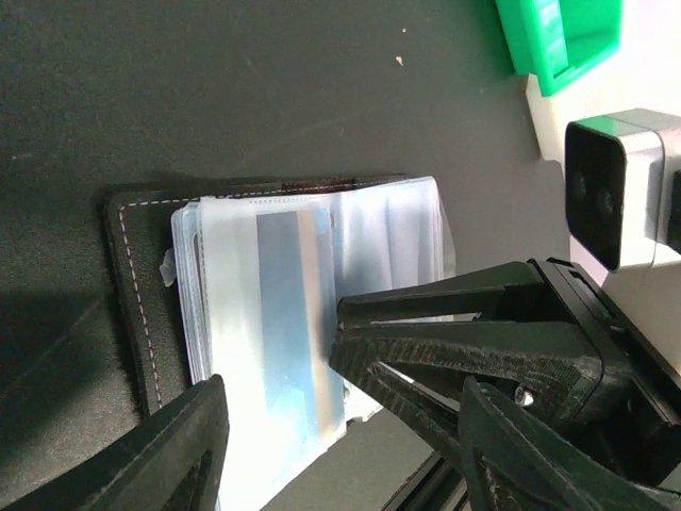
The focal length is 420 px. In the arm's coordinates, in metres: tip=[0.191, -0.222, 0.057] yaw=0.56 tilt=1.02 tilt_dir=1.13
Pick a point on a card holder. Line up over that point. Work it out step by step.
Card holder: pixel (138, 215)
Going straight down, the gripper lands at: (236, 377)
Error right in the picture ≈ -0.024 m
Error up in the picture ≈ 0.045 m
Picture right, in the arm's axes = (cos(yaw), sin(yaw)) = (cos(0.56), sin(0.56)) = (0.847, 0.531)
Picture up, in the arm's axes = (-sin(yaw), cos(yaw)) = (-0.531, 0.847)
Move = error right × picture right + error up × picture up = -0.024 × (0.847, 0.531) + 0.045 × (-0.531, 0.847) = (-0.044, 0.025) m
New position = tip + move = (0.191, -0.222) + (-0.044, 0.025) = (0.147, -0.197) m
Length of the move = √((-0.044)² + 0.025²) = 0.051 m
Lined up before moving (within 0.02 m)? 0.051 ≥ 0.02, so no
